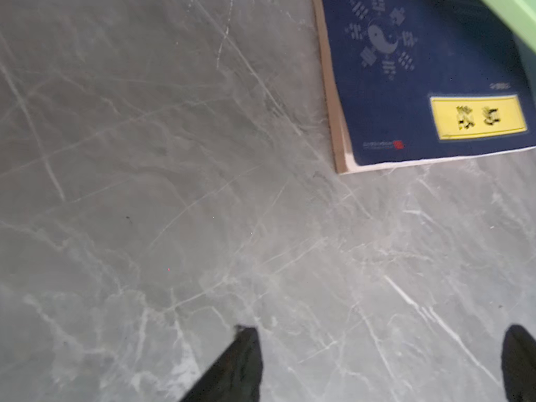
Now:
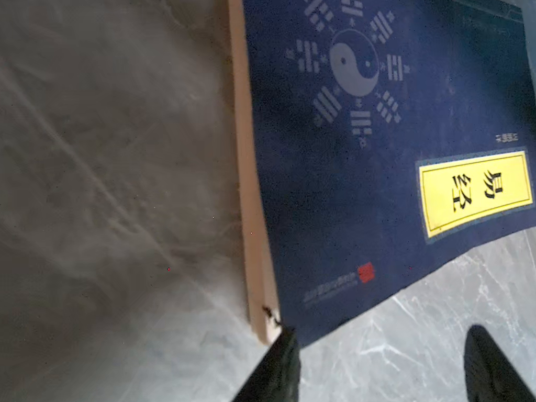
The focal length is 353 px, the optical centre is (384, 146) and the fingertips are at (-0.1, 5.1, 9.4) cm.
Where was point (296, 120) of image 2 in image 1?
[352, 62]
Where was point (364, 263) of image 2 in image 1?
[396, 139]
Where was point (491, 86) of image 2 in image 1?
[482, 52]
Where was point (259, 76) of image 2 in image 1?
[332, 40]
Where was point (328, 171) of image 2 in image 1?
[372, 89]
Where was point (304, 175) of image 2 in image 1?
[359, 89]
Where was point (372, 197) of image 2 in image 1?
[400, 107]
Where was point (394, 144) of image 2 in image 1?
[411, 81]
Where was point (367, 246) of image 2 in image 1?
[398, 131]
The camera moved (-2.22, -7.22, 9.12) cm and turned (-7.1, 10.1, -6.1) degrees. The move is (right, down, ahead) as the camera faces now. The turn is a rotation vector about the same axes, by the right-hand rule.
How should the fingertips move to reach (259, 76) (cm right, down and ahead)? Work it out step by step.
Match in image 1: (332, 40)
Lens distortion: small, but non-square pixels can throw off triangulation
Depth ~ 11.1 cm
Right of the camera = (x - centre x) * depth / focal length = (259 - 384) * 11.1 / 353 = -3.9 cm
Down from the camera = (y - centre y) * depth / focal length = (76 - 146) * 11.1 / 353 = -2.2 cm
Offset = (right, down, depth) - fingertips = (-3.9, -2.2, 11.1) - (-0.1, 5.1, 9.4) = (-3.8, -7.3, 1.7) cm
Would closing now pinch that exact spot? no
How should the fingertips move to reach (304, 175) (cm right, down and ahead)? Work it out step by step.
Match in image 1: (359, 89)
Lens distortion: small
With the camera's turn undone = (359, 89) rotated by (7.1, -10.1, 6.1) degrees = (302, 35)
Shift in y = 35 - 175 = -140 px
Pixels from centre = 35 - 146 = -111 px
Depth = (focal length * move down - pixels from centre * move ahead) / shift = (353 * (-7.22) - (-111) * 9.12) / (-140) = (-2548.66 - (-1012.32)) / (-140) = -1536.34 / (-140) = 11.0 cm
Right of the camera = (x - centre x) * depth / focal length = (304 - 384) * 11.0 / 353 = -2.5 cm
Down from the camera = (y - centre y) * depth / focal length = (175 - 146) * 11.0 / 353 = 0.9 cm
Offset = (right, down, depth) - fingertips = (-2.5, 0.9, 11.0) - (-0.1, 5.1, 9.4) = (-2.4, -4.2, 1.6) cm
Would closing now pinch that exact spot? no
